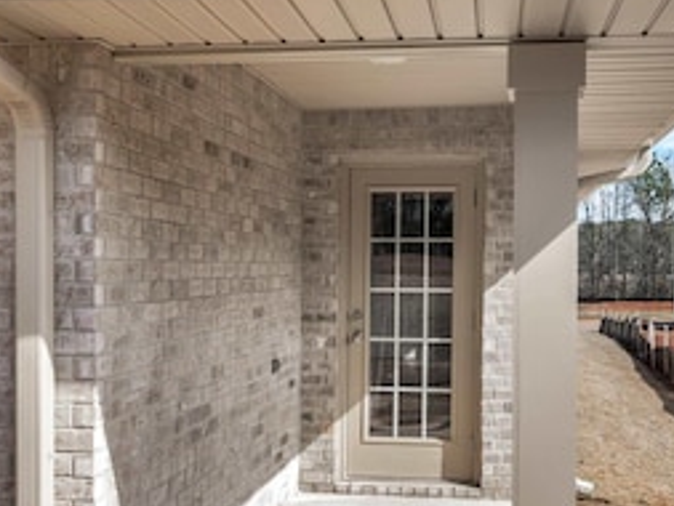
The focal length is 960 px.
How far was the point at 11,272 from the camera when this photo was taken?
11.2ft

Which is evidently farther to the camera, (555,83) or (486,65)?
(486,65)

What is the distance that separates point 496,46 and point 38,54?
1.59 m

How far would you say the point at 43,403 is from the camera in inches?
131

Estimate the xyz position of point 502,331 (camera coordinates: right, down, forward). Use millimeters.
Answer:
(1120, 533, 6435)

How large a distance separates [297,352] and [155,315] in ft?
8.66

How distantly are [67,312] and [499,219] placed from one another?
3.69 m

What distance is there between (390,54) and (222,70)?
1.34 metres

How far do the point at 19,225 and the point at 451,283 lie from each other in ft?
12.6

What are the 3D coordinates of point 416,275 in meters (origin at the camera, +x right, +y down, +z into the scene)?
(0.56, 0.16, 6.70)

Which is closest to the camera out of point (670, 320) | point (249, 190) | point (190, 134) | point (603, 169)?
point (190, 134)

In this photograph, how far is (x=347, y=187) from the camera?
21.9 feet

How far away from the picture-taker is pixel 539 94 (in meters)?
3.26

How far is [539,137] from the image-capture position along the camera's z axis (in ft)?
10.7

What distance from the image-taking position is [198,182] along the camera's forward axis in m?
4.43

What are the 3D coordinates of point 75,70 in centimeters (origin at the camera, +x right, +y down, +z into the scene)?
(-89, -62, 339)

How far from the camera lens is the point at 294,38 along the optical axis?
3.42 metres

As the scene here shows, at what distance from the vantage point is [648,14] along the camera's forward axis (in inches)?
119

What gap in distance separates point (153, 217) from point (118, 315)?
1.66ft

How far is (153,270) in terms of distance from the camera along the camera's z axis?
3900 millimetres

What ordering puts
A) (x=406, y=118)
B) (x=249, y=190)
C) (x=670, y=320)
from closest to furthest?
1. (x=249, y=190)
2. (x=406, y=118)
3. (x=670, y=320)

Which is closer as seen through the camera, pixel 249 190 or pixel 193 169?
pixel 193 169

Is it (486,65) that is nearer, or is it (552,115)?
(552,115)
